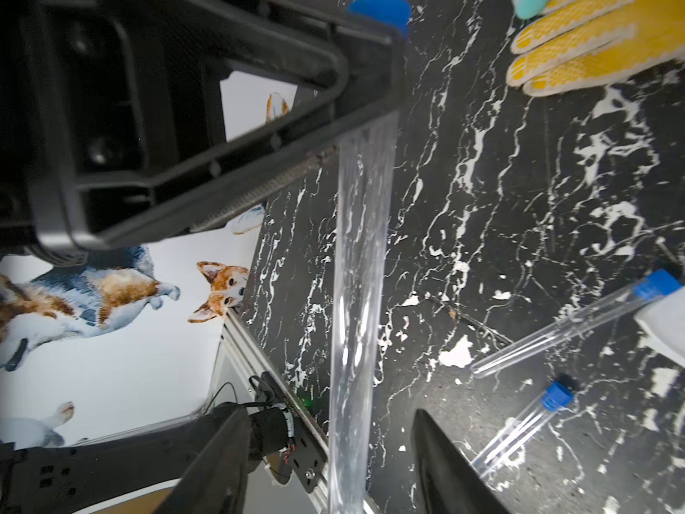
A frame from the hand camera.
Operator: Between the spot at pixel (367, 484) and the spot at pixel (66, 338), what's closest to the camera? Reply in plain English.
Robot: The spot at pixel (367, 484) is nearer.
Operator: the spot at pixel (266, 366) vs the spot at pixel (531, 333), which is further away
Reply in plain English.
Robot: The spot at pixel (266, 366) is further.
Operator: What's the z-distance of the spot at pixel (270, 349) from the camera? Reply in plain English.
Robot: The depth is 55.3 cm.
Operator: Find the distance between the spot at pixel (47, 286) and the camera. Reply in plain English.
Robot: I'd say 44.9 cm.
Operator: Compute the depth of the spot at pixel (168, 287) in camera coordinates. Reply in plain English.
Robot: It's about 57.7 cm away.
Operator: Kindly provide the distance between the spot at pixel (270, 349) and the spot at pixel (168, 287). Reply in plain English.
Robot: Roughly 24.6 cm.
